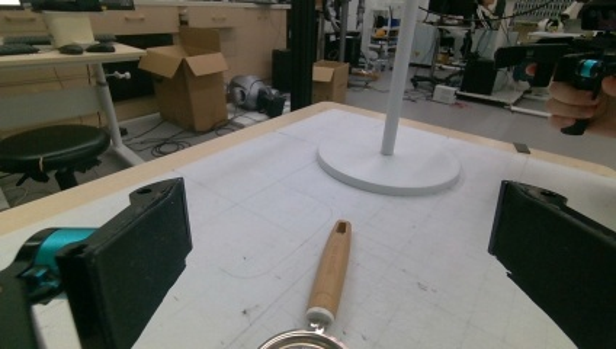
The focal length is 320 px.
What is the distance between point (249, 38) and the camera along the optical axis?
3.003 metres

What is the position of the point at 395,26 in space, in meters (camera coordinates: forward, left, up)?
(4.495, -1.255, 2.112)

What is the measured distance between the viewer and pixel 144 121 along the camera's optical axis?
2.406m

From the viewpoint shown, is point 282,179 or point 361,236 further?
point 282,179

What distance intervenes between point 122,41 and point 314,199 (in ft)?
8.153

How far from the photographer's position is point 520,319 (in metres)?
0.241

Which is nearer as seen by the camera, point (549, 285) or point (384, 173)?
point (549, 285)

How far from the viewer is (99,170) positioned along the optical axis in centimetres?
165.4

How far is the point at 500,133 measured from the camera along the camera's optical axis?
96.99 inches

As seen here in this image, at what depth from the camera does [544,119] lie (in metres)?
2.805

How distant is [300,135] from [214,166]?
0.563 feet

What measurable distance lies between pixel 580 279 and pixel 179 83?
2304 millimetres

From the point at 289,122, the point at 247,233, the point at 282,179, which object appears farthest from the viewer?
the point at 289,122

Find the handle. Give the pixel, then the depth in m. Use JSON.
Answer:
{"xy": [330, 268], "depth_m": 0.254}

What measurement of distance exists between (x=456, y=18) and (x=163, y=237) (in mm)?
4099

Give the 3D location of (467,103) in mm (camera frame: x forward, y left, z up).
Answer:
(3213, -1625, 722)

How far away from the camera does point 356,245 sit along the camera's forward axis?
1.016 feet

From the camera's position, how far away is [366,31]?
4364 mm
